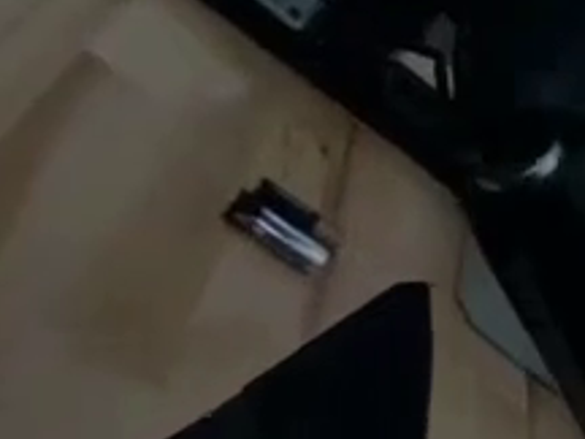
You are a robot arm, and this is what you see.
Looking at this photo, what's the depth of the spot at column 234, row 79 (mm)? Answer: 497 mm
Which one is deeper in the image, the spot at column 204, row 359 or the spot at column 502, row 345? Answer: The spot at column 502, row 345
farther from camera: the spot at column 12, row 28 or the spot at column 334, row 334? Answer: The spot at column 12, row 28
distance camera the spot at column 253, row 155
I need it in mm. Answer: 459 mm
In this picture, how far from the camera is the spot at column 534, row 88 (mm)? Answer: 89 mm
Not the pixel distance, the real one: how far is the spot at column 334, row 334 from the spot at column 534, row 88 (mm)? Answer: 33 mm
